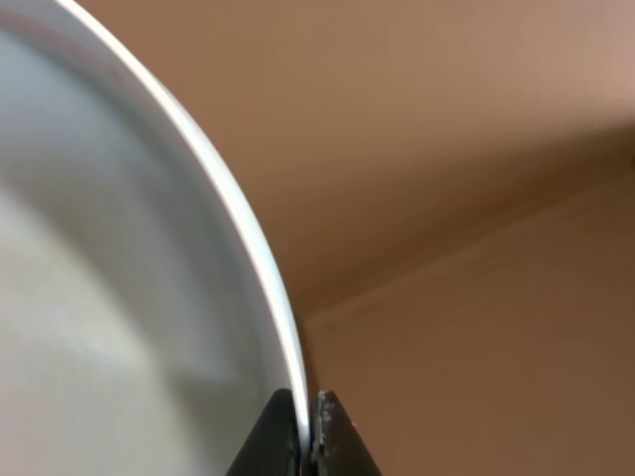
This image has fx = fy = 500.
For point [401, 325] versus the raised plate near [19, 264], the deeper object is point [401, 325].
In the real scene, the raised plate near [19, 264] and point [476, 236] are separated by 74cm, point to point.
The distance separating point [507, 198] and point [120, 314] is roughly 71cm.
